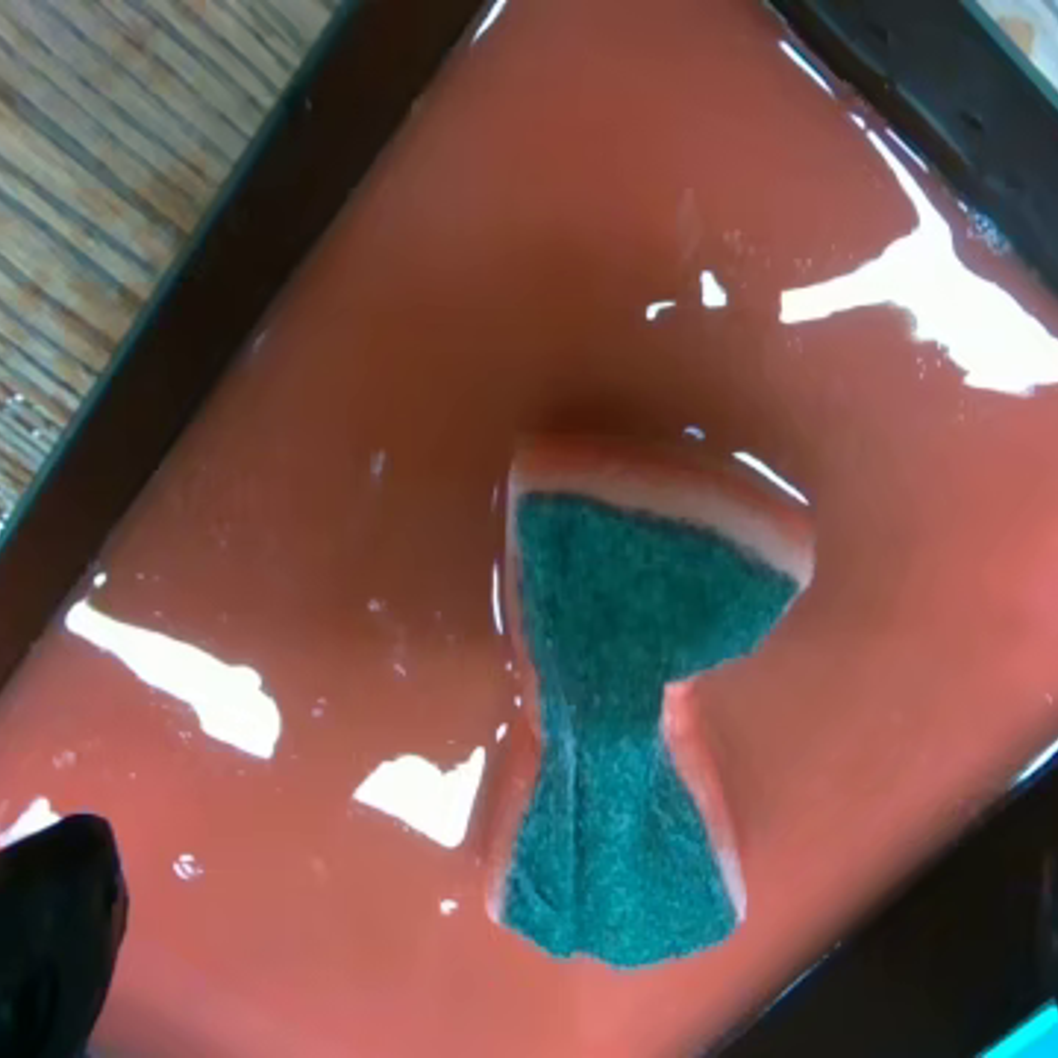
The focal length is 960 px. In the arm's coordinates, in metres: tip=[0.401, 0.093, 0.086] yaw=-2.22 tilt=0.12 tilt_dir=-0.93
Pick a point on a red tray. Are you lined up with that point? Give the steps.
Red tray: at (318, 442)
Going straight down, the gripper lands at: (568, 615)
Gap right in the picture ~ -0.043 m
Gap up in the picture ~ 0.022 m
Picture right, in the arm's axes = (cos(yaw), sin(yaw)) = (cos(-2.22), sin(-2.22)) = (-0.605, -0.797)
Picture up, in the arm's axes = (-sin(yaw), cos(yaw)) = (0.797, -0.605)
Move = gap right * picture right + gap up * picture up = -0.043 * (-0.605, -0.797) + 0.022 * (0.797, -0.605) = (0.044, 0.021) m
New position = tip + move = (0.401, 0.093) + (0.044, 0.021) = (0.445, 0.114) m
Length of the move = sqrt(0.044**2 + 0.021**2) = 0.049 m
Lined up (within 0.02 m)? 0.049 >= 0.02, so no
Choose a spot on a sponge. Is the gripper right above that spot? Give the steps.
Sponge: at (627, 703)
Going straight down, the gripper lands at: (568, 615)
Gap right in the picture ~ 0.010 m
Gap up in the picture ~ -0.016 m
Picture right, in the arm's axes = (cos(yaw), sin(yaw)) = (cos(-2.22), sin(-2.22)) = (-0.605, -0.797)
Picture up, in the arm's axes = (-sin(yaw), cos(yaw)) = (0.797, -0.605)
Move = gap right * picture right + gap up * picture up = 0.010 * (-0.605, -0.797) + (-0.016) * (0.797, -0.605) = (-0.019, 0.002) m
New position = tip + move = (0.401, 0.093) + (-0.019, 0.002) = (0.382, 0.095) m
Length of the move = sqrt((-0.019)**2 + 0.002**2) = 0.019 m
Lined up (within 0.02 m)? 0.019 < 0.02, so yes
